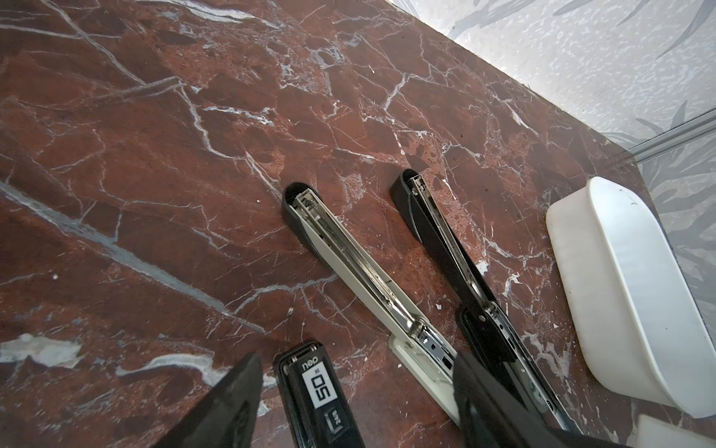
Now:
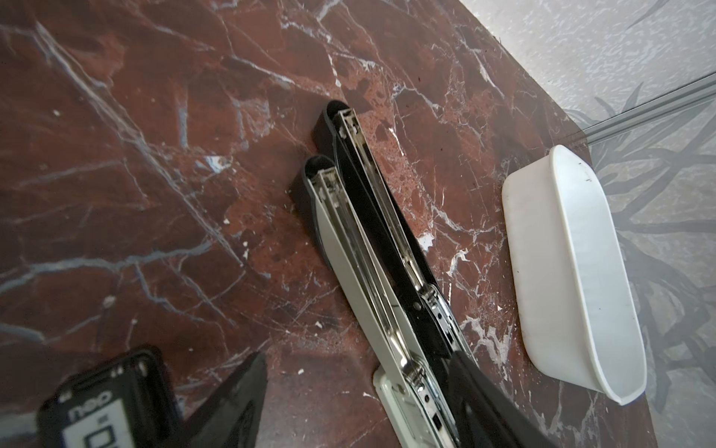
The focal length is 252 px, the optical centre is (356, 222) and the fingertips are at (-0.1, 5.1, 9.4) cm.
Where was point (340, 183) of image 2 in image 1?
[414, 228]
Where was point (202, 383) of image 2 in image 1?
[341, 367]
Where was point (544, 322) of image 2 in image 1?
[602, 340]
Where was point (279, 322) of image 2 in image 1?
[382, 328]
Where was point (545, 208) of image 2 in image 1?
[588, 234]
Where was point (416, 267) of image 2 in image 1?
[478, 288]
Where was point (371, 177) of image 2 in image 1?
[437, 220]
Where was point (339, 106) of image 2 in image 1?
[411, 173]
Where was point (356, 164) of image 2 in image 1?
[426, 212]
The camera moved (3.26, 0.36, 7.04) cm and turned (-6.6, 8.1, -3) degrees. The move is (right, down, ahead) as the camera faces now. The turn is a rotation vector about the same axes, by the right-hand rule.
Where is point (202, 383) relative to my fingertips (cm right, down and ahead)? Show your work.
Same point in image 1: (341, 367)
Lens distortion: small
Corrected for the turn = (341, 367) rotated by (6.6, -8.1, 3) degrees = (300, 331)
Parallax in x = 300 − 202 = 98 px
Pixels from centre = 300 − 356 = -56 px
Depth = (focal length × move right − pixels from centre × move ahead) ÷ parallax = (252 × 3.26 − (-56) × 7.04) ÷ 98 = (821.52 − (-394.24)) ÷ 98 = 1215.76 ÷ 98 = 12.4 cm
Right of the camera ≈ -7.6 cm
Down from the camera ≈ 7.4 cm
From the fingertips = (right, down, depth) − fingertips = (-7.6, 7.4, 12.4) − (-0.1, 5.1, 9.4) = (-7.5, 2.3, 3.0) cm
If I closed now, would that point be between the fingertips? no
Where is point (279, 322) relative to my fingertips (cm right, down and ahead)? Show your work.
Same point in image 1: (382, 328)
Lens distortion: small
Corrected for the turn = (382, 328) rotated by (6.6, -8.1, 3) degrees = (341, 295)
Parallax in x = 341 − 279 = 62 px
Pixels from centre = 341 − 356 = -15 px
Depth = (focal length × move right − pixels from centre × move ahead) ÷ parallax = (252 × 3.26 − (-15) × 7.04) ÷ 62 = (821.52 − (-105.6)) ÷ 62 = 927.12 ÷ 62 = 15.0 cm
Right of the camera ≈ -4.6 cm
Down from the camera ≈ 5.5 cm
From the fingertips = (right, down, depth) − fingertips = (-4.6, 5.5, 15.0) − (-0.1, 5.1, 9.4) = (-4.5, 0.4, 5.6) cm
If I closed now, would that point be between the fingertips? no
